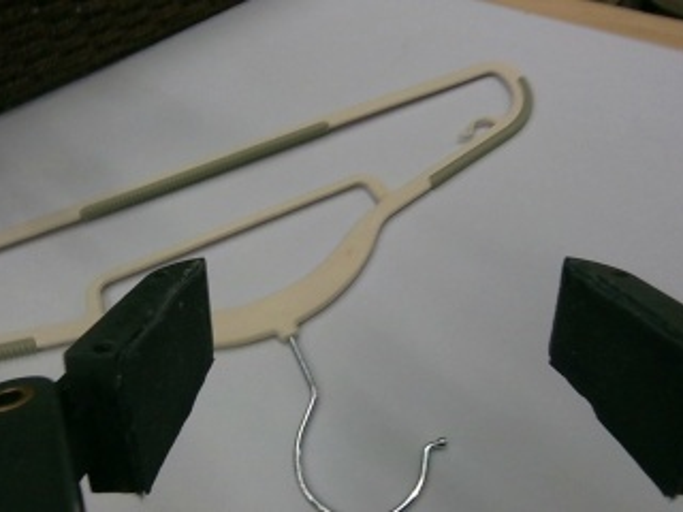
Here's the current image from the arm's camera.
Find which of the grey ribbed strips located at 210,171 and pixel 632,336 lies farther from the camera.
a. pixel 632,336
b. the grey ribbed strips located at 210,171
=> b
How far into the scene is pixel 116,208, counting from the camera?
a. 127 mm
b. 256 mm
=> b
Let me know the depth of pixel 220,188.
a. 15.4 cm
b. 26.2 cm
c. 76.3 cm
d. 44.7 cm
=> b
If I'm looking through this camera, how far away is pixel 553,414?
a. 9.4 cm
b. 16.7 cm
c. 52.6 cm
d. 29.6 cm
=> b
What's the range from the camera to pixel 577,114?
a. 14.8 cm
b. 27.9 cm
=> b
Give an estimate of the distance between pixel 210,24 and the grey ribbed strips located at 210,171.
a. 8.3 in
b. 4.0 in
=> a
